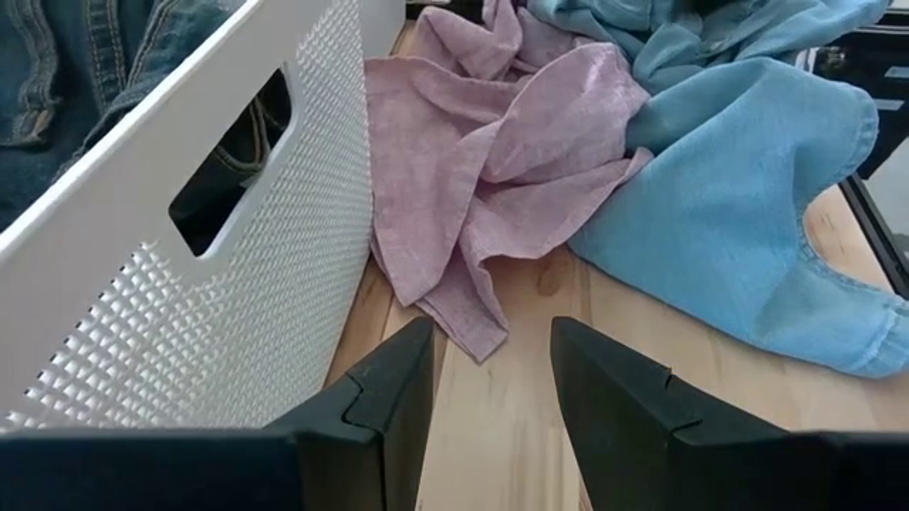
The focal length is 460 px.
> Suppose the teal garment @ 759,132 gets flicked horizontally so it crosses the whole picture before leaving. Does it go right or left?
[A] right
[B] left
B
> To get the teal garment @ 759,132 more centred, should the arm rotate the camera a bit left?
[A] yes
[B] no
B
